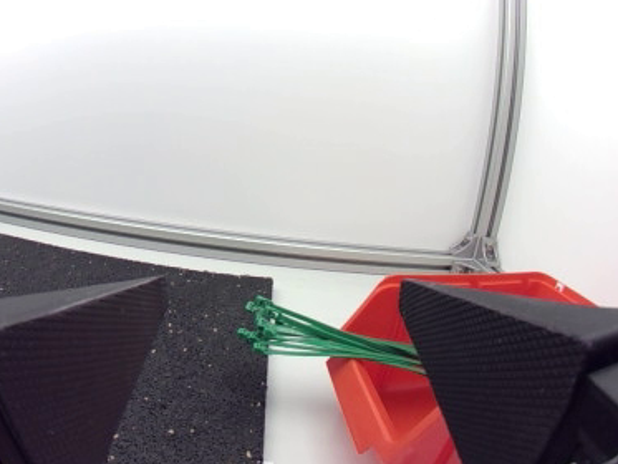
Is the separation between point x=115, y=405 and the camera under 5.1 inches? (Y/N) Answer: Y
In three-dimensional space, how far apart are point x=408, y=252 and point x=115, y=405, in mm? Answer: about 619 millimetres
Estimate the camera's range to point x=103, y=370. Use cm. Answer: about 6.8 centimetres
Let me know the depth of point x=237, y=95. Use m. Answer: about 0.568 metres
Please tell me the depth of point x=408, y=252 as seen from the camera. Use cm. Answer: about 65.2 centimetres
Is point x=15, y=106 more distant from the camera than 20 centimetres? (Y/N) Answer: Y
